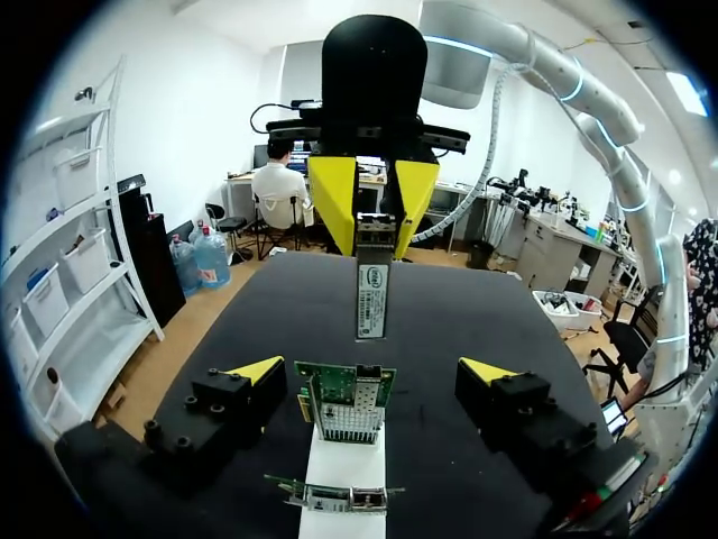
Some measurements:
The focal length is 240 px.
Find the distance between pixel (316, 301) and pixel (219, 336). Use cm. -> About 19cm
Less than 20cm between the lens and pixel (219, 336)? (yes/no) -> No
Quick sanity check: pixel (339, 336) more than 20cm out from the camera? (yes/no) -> Yes
